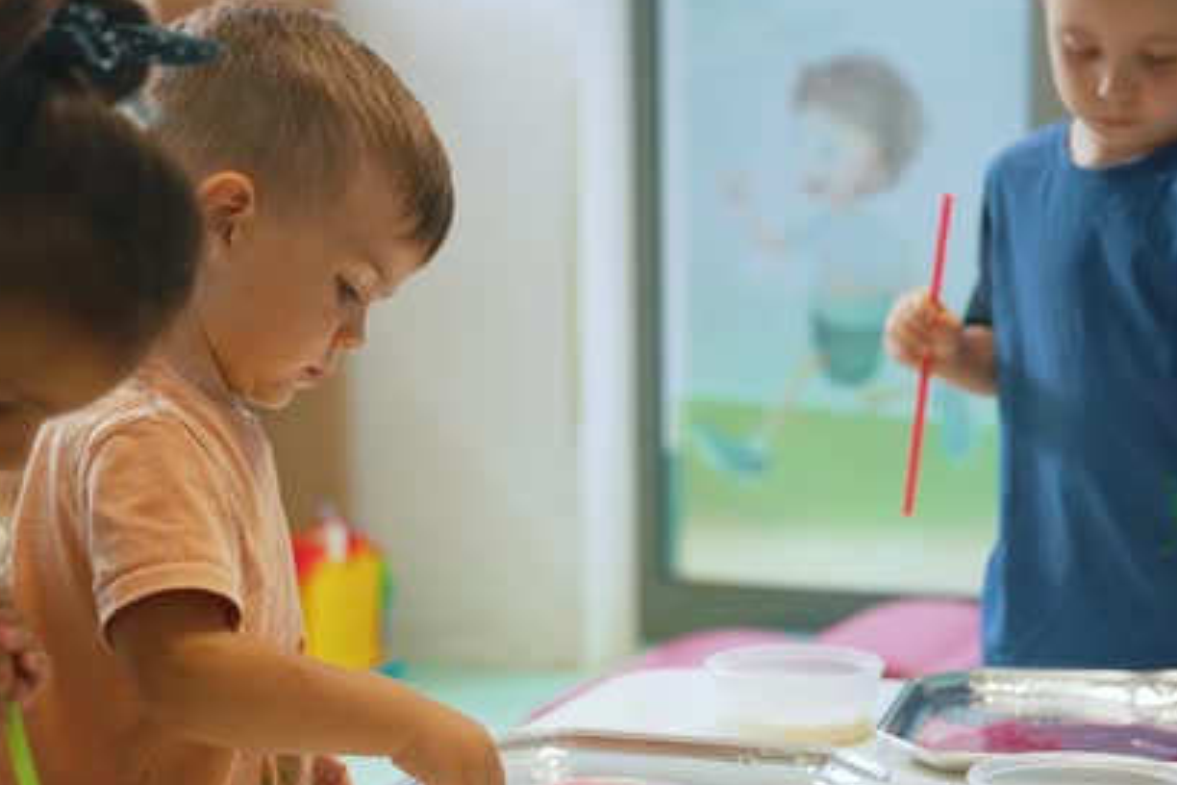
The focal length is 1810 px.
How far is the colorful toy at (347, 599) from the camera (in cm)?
325.6
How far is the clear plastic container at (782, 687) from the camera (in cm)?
114.4
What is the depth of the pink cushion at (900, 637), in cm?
292.4
